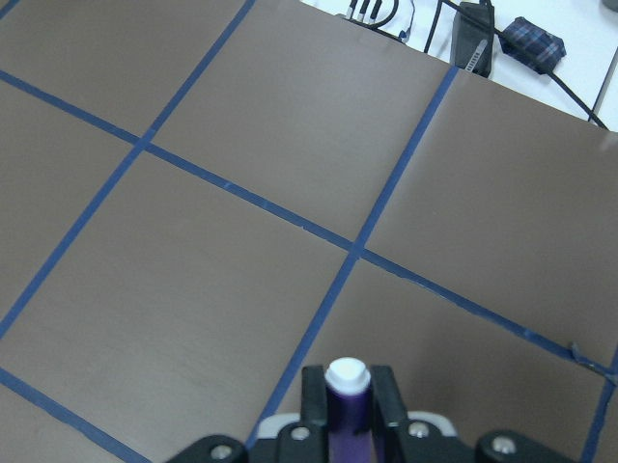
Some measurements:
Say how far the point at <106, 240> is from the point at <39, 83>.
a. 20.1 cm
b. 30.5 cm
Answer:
a
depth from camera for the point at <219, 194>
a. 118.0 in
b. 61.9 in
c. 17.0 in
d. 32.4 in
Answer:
c
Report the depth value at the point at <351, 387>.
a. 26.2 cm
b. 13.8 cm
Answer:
b
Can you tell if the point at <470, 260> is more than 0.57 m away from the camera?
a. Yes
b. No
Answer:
b
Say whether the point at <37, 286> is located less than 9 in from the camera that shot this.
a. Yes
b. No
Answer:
b
